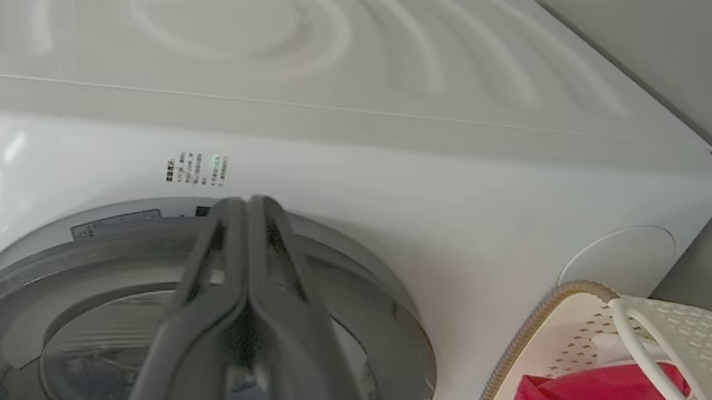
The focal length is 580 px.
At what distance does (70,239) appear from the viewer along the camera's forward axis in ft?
1.47

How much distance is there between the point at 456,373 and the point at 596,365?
0.435 ft

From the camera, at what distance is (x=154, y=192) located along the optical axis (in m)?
0.44

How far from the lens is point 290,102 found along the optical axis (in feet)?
1.66

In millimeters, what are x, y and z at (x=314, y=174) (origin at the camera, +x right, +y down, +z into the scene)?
(-34, -20, 467)

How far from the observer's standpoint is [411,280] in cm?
55.6

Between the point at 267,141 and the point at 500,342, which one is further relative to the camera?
the point at 500,342

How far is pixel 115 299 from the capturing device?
1.555 feet

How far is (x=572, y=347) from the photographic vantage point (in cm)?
62.7

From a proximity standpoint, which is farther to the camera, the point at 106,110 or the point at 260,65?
the point at 260,65

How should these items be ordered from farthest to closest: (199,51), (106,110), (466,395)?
(466,395), (199,51), (106,110)

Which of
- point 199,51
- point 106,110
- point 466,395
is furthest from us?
point 466,395

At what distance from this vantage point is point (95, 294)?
46.4 cm

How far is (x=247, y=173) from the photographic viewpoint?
1.479 ft

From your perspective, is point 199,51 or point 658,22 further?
point 658,22

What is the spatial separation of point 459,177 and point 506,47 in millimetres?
311

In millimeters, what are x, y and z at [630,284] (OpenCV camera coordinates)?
(254, 79, 616)

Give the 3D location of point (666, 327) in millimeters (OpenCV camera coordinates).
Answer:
(235, 98, 507)

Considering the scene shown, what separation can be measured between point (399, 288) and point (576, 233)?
16.2 cm

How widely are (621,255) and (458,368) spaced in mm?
192

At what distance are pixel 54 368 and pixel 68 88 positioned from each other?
291 mm

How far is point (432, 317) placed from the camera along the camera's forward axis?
591 mm

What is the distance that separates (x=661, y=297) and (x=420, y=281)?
279 millimetres
